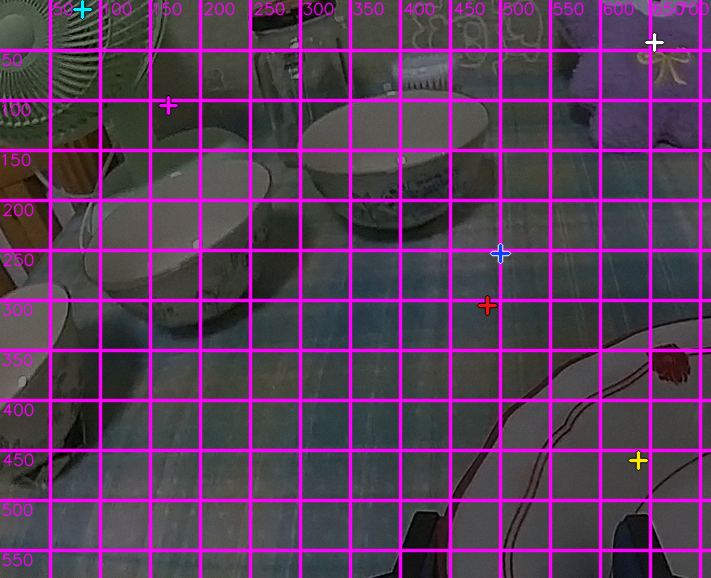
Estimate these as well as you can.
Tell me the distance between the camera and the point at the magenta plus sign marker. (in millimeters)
648 mm
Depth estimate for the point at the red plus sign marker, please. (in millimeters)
326 mm
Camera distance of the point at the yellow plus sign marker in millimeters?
130 mm
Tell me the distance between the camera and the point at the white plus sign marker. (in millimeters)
390 mm
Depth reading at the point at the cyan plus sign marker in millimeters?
348 mm
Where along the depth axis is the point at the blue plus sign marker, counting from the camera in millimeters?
359 mm
